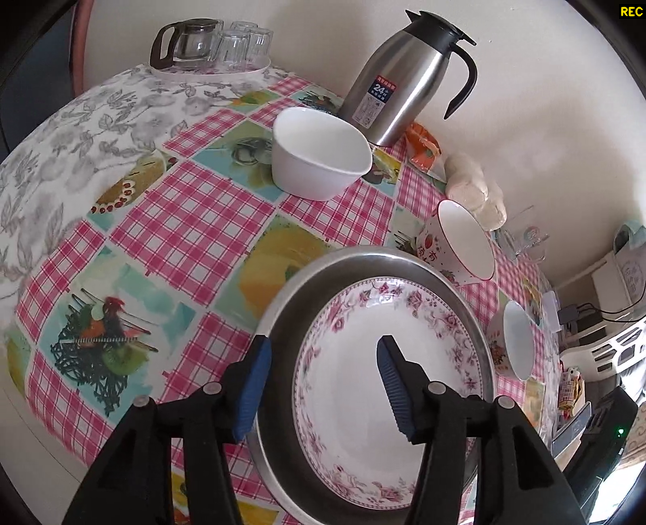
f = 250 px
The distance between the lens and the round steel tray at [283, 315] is 14.5 cm.
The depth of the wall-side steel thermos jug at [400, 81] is 27.8 cm.
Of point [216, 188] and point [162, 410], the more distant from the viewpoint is point [216, 188].
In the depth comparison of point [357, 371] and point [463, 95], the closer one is point [357, 371].
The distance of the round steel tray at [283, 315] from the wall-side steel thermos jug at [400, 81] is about 37.9 cm.
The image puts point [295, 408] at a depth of 12.8 cm.
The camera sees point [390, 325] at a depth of 20.2 cm.
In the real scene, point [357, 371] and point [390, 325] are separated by 5.0 cm, point to point.
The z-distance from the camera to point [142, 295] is 16.0 cm.
